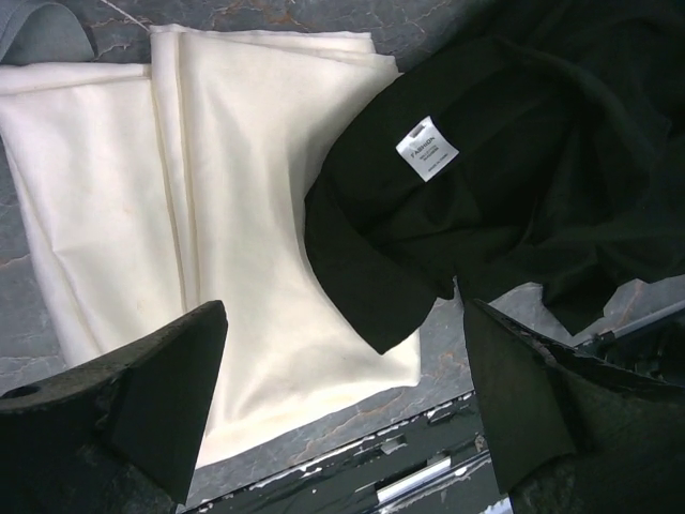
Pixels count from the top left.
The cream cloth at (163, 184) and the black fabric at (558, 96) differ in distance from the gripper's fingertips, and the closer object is the cream cloth.
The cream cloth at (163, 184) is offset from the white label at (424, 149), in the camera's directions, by 15 cm to the left, 3 cm down and 4 cm back.
